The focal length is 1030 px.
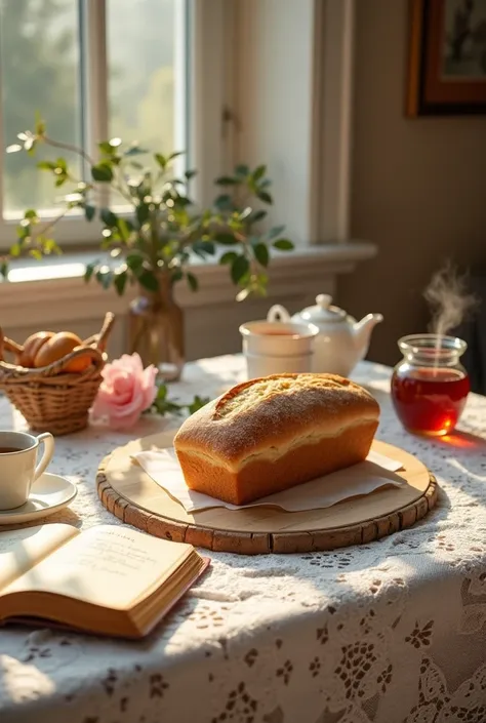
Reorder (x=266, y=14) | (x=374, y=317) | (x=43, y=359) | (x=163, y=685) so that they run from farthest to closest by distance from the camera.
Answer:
(x=266, y=14) → (x=374, y=317) → (x=43, y=359) → (x=163, y=685)

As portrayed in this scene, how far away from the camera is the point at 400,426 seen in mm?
1589

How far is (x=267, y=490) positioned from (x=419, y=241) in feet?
5.92

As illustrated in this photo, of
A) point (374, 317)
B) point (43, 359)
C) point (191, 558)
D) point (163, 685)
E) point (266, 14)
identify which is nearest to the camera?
point (163, 685)

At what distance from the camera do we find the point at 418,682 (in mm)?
1067

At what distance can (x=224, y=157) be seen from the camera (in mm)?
2693

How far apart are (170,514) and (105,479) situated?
0.14 m

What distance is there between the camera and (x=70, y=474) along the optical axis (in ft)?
4.45

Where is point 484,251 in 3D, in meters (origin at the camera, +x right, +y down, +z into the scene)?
(0.71, -0.32, 3.04)

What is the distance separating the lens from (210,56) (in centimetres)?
259

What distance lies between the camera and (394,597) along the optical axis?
40.7 inches

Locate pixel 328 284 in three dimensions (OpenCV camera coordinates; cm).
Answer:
(22, -20, 264)

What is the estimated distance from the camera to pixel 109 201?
250 centimetres

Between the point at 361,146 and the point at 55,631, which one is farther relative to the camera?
the point at 361,146

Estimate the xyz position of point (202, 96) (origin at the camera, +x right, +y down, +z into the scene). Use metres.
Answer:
(-0.10, -0.67, 2.60)

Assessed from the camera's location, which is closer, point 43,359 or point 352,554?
point 352,554

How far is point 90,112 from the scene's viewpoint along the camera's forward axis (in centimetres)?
241

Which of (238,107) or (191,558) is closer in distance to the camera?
(191,558)

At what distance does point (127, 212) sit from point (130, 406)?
3.56 feet

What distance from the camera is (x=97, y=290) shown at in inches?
88.2

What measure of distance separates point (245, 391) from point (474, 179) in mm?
1860

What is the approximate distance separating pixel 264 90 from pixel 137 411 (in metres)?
1.33

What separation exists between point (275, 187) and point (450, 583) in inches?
67.8
